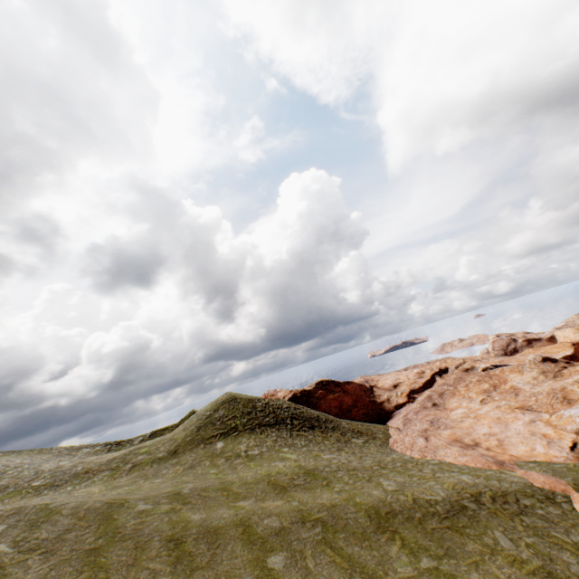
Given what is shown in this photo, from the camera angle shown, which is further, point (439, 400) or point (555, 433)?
point (439, 400)

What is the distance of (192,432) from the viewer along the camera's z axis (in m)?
34.2

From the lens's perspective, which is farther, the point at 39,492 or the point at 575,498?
the point at 39,492

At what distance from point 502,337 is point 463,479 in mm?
76562

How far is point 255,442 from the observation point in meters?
30.7

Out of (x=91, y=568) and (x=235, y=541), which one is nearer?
(x=91, y=568)

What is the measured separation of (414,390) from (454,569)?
52211 millimetres

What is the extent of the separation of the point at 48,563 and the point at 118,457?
79.9ft

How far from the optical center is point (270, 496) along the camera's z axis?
17906 mm

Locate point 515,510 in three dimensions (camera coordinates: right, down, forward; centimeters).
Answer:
(1177, 1153, 1509)

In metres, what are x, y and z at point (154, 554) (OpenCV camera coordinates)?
(-5.79, 11.33, 12.39)

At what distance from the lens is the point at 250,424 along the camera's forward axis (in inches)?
1340

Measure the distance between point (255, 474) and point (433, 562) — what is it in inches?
546

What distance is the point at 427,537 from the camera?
43.6ft

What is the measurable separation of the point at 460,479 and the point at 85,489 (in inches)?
1201

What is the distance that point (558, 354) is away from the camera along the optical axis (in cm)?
5650

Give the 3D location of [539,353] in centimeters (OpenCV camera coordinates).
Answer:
(5182, 1321, 5997)

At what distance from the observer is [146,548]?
499 inches

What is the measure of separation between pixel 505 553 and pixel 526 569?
3.37ft

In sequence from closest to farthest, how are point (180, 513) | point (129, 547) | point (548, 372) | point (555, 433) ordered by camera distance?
point (129, 547) → point (180, 513) → point (555, 433) → point (548, 372)

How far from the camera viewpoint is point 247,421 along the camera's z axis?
34.8 m

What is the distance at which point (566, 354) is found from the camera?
177ft

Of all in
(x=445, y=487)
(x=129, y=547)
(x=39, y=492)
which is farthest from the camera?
(x=39, y=492)
